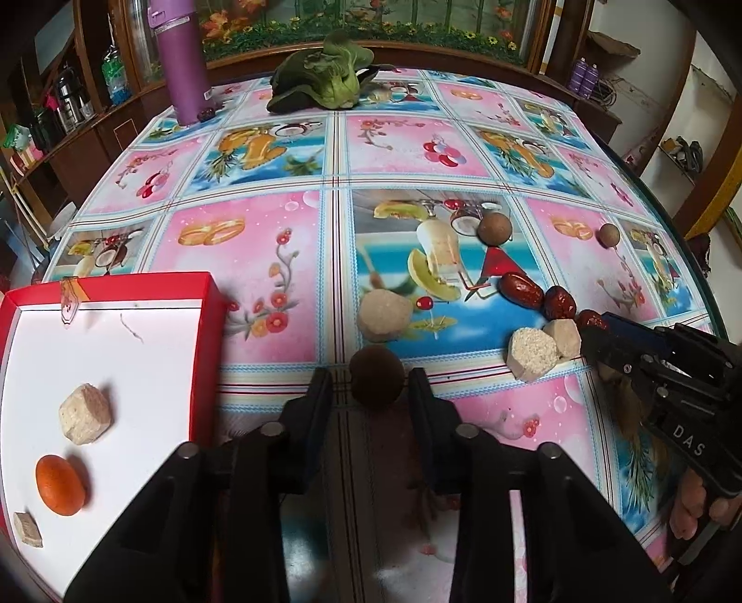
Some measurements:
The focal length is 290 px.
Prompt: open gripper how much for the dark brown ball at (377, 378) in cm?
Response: 2.1

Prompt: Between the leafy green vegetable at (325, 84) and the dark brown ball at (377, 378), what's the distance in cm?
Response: 30.0

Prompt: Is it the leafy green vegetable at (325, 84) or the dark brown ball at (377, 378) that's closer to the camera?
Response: dark brown ball

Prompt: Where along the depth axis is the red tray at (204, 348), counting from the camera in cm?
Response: 10.6

